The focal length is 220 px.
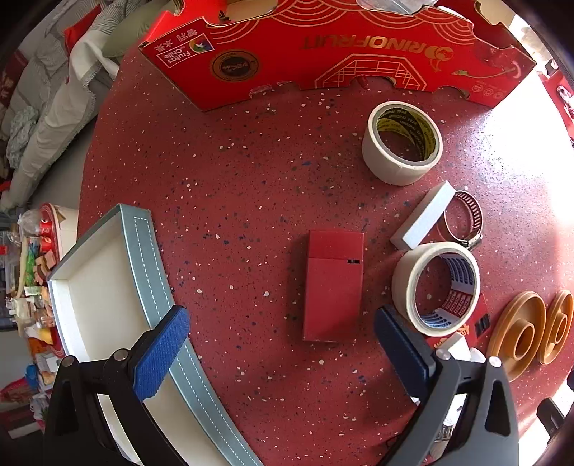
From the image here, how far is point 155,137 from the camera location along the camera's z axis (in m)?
0.156

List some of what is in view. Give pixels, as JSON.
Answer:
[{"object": "white block", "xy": [422, 220]}, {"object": "flat red box", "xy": [334, 285]}, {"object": "large red cardboard fruit box", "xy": [323, 47]}, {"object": "hose clamp", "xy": [465, 219]}]

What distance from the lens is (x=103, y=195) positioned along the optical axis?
16.2cm

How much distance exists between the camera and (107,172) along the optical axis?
162 millimetres

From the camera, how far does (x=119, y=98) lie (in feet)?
0.536

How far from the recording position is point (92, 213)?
0.163 metres
